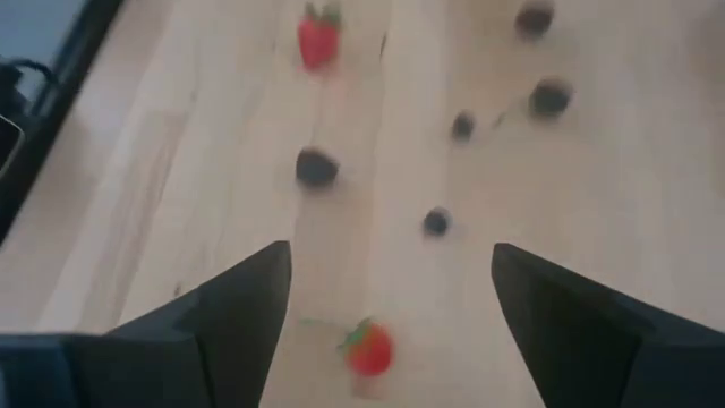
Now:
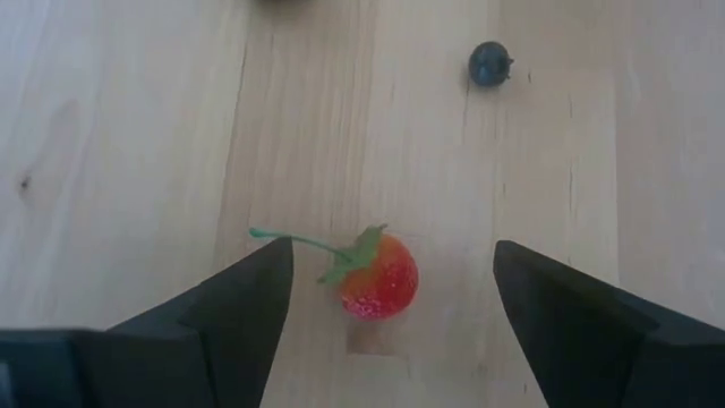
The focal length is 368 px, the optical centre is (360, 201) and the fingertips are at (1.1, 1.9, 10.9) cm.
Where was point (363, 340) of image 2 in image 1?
[363, 389]
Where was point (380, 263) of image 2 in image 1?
[370, 341]
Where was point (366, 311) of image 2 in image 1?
[362, 369]
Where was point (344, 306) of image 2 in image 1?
[349, 366]
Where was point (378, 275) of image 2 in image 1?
[369, 348]
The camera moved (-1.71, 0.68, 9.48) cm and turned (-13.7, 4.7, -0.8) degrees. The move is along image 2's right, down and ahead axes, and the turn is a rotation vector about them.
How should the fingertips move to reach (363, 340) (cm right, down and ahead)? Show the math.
Same point in image 1: (363, 389)
Lens distortion: small
Corrected for the turn = (363, 389) rotated by (13.7, -4.7, 0.8) degrees = (332, 289)
Parallax in y = 289 - 340 = -51 px
Pixels from centre = 289 - 201 = 88 px
Depth = (focal length * move down - pixels from centre * move ahead) / parallax = (368 * 0.68 - 88 * 9.48) / (-51) = (250.24 - 834.24) / (-51) = -584 / (-51) = 11.5 cm
Right of the camera = (x - centre x) * depth / focal length = (363 - 360) * 11.5 / 368 = 0.1 cm
Down from the camera = (y - centre y) * depth / focal length = (340 - 201) * 11.5 / 368 = 4.3 cm
From the fingertips = (right, down, depth) - fingertips = (0.1, 4.3, 11.5) - (1.1, 1.9, 10.9) = (-1.0, 2.4, 0.6) cm
Between the fingers? no
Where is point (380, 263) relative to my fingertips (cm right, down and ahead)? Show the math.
Same point in image 1: (370, 341)
Lens distortion: small
Corrected for the turn = (370, 341) rotated by (13.7, -4.7, 0.8) degrees = (339, 247)
Parallax in x = 339 - 380 = -41 px
Pixels from centre = 339 - 360 = -21 px
Depth = (focal length * move right - pixels from centre * move ahead) / parallax = (368 * (-1.71) - (-21) * 9.48) / (-41) = (-629.28 - (-199.08)) / (-41) = -430.2 / (-41) = 10.5 cm
Right of the camera = (x - centre x) * depth / focal length = (380 - 360) * 10.5 / 368 = 0.6 cm
Down from the camera = (y - centre y) * depth / focal length = (263 - 201) * 10.5 / 368 = 1.8 cm
From the fingertips = (right, down, depth) - fingertips = (0.6, 1.8, 10.5) - (1.1, 1.9, 10.9) = (-0.5, -0.1, -0.4) cm
Between the fingers? yes
